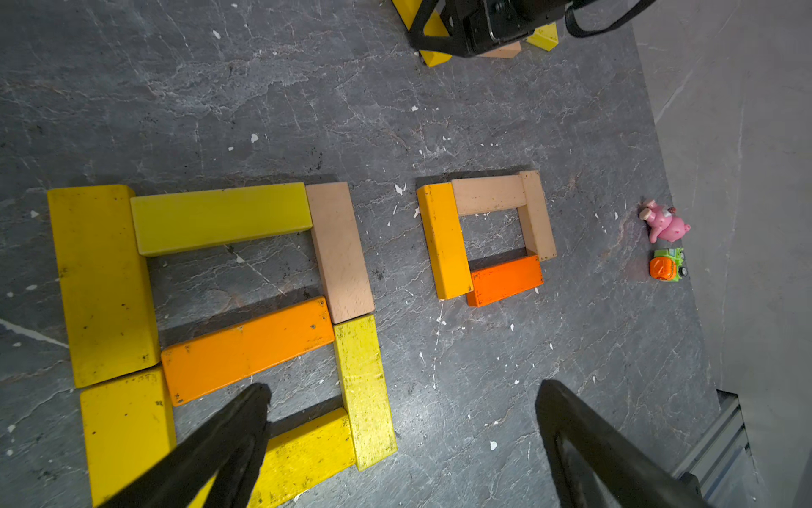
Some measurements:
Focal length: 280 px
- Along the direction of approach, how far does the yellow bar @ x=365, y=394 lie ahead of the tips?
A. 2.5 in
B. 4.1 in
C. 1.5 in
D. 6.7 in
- A.
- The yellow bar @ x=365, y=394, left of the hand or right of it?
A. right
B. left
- B.
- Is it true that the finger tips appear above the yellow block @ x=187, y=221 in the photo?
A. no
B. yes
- A.
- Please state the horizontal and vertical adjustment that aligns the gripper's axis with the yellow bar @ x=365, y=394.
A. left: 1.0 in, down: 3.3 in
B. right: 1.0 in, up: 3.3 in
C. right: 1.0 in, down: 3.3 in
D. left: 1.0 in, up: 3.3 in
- A.
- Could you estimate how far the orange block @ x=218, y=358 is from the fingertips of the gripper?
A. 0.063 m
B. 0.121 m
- B.
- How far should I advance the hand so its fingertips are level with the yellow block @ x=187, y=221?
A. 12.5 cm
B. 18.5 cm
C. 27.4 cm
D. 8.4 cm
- D.
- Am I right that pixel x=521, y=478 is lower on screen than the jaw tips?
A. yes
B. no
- A.
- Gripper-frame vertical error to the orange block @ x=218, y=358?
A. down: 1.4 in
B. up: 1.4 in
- A.
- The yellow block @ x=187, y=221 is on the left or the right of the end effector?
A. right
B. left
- B.
